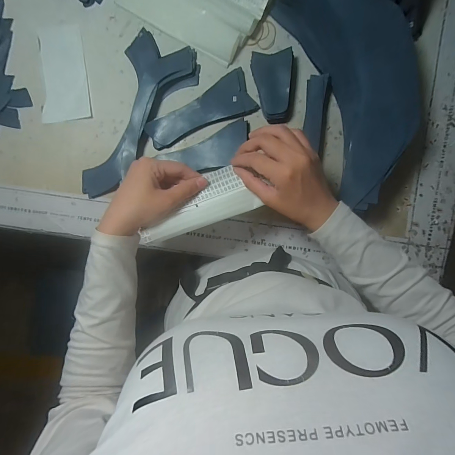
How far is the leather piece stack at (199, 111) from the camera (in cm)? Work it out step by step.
Endpoints: (153, 142), (247, 89)
True size ≈ 16.5 cm
Size in the image = √((247 − 153)² + (142 − 89)²) = 108 px
Focal length ≈ 290 px
Distance from the camera = focal length × true size ÷ size in the image = 290 × 16.5 ÷ 108 = 44.3 cm
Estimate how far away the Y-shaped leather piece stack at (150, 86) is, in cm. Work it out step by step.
Endpoints: (154, 39), (89, 198)
True size ≈ 26.4 cm
Size in the image = √((154 − 89)² + (198 − 39)²) = 172 px
Distance from the camera = focal length × true size ÷ size in the image = 290 × 26.4 ÷ 172 = 44.5 cm
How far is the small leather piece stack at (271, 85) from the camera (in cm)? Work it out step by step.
Endpoints: (269, 53), (278, 123)
True size ≈ 10.5 cm
Size in the image = √((278 − 269)² + (123 − 53)²) = 71 px
Distance from the camera = focal length × true size ÷ size in the image = 290 × 10.5 ÷ 71 = 42.9 cm
